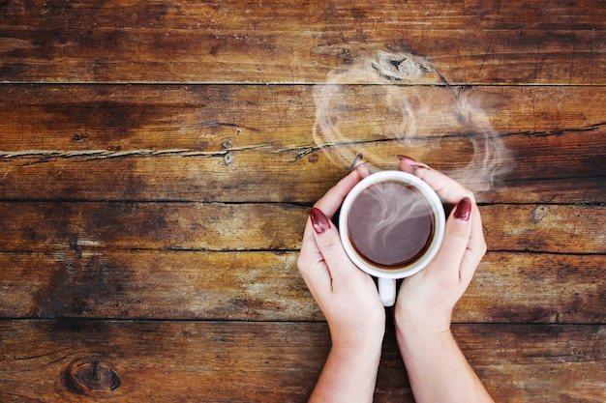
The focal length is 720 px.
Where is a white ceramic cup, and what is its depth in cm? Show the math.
Location: (404, 267)
Edges: (384, 304), (401, 171)
Span in pixels = sqrt((401 - 384)**2 + (304 - 171)**2) = 134 px
Physical span ~ 11.2 cm
Depth = focal length * physical span / span in pixels = 720 * 11.2 / 134 = 60.2 cm
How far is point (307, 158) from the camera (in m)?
0.671
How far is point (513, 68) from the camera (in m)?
0.673
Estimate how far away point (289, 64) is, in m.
0.672
